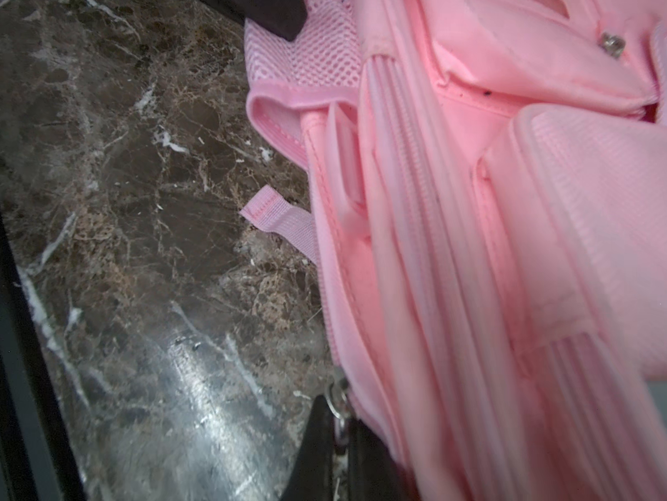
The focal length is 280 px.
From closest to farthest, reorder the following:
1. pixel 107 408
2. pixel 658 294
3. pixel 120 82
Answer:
pixel 658 294
pixel 107 408
pixel 120 82

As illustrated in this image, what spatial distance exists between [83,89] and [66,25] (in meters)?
0.083

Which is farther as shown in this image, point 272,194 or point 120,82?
point 120,82

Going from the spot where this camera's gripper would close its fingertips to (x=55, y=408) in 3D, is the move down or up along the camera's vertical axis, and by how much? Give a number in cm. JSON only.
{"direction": "down", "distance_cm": 2.3}

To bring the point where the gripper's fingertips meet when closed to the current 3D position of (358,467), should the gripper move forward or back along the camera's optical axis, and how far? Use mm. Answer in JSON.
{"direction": "back", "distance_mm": 32}

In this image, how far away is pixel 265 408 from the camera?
14.4 centimetres

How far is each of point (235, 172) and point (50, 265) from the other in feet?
0.392

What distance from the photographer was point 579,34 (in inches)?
5.02

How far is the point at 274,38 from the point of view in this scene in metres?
0.103

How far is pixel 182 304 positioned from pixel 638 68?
26.5 centimetres

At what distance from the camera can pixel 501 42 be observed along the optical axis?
3.96 inches

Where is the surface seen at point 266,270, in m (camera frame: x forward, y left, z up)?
(0.171, 0.040, -0.011)

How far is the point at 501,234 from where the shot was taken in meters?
0.094

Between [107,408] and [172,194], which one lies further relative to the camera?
[172,194]

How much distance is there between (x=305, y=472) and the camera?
63 mm

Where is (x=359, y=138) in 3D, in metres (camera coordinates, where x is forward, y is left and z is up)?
(0.095, -0.009, 0.035)

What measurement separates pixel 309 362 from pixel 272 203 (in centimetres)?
9.6

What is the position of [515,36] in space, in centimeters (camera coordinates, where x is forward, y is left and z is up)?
(10.4, -6.9, 7.6)

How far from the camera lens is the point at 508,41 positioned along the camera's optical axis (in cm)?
10.2

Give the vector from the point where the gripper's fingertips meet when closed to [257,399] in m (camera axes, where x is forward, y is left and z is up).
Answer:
(0.051, 0.042, -0.021)

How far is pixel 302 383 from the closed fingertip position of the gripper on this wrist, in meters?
0.058

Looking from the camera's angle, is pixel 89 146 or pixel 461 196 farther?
pixel 89 146

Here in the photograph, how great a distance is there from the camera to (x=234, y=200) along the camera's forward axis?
0.617ft

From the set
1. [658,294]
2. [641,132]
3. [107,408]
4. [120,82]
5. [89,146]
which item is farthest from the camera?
[120,82]

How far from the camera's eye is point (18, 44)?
24.4 cm

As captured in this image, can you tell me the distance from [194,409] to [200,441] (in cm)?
1.4

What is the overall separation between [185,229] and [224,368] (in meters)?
0.085
